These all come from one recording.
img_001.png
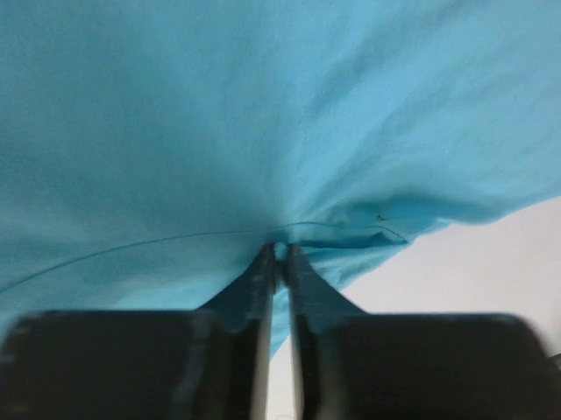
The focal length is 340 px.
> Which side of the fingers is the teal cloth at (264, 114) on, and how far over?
Left 0.2 in.
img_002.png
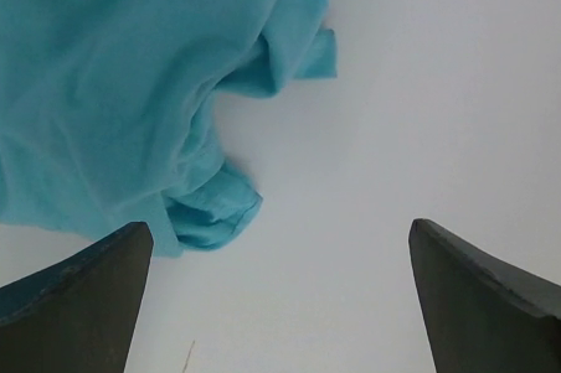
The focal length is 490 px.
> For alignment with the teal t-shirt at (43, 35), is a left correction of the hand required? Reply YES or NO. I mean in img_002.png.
YES.
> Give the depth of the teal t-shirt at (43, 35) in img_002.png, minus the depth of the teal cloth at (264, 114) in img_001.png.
2.0 in.
